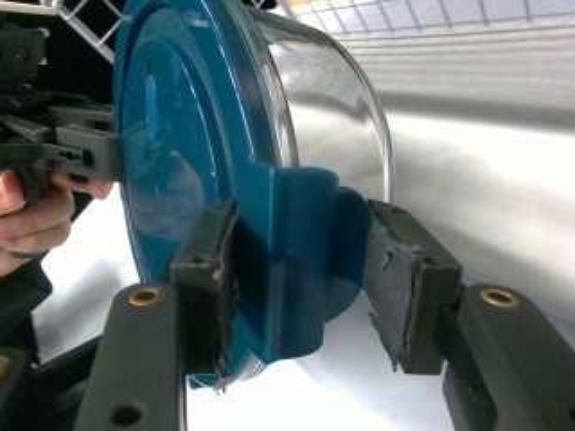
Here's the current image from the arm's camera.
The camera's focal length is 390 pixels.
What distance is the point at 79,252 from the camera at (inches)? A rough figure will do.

18 in

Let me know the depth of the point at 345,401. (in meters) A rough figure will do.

0.19 m

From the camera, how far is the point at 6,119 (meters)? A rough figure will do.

0.19 m

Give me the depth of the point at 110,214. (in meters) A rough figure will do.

0.47 m

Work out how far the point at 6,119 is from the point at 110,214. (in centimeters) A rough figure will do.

29 cm

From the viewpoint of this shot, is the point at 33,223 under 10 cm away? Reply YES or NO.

NO

